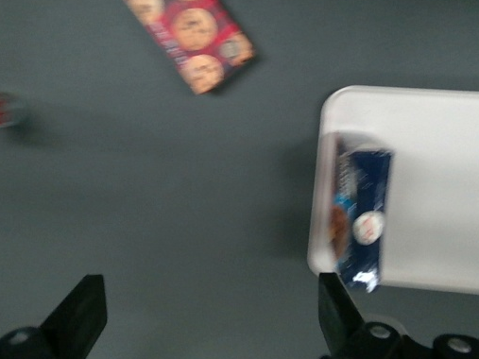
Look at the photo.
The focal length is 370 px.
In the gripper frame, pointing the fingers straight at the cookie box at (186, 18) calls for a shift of 0.044 meters to the left and 0.168 meters up.
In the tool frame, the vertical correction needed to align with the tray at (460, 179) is 0.026 meters down.
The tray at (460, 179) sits 0.419 meters from the gripper's fingertips.
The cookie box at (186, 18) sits 0.343 meters from the gripper's fingertips.
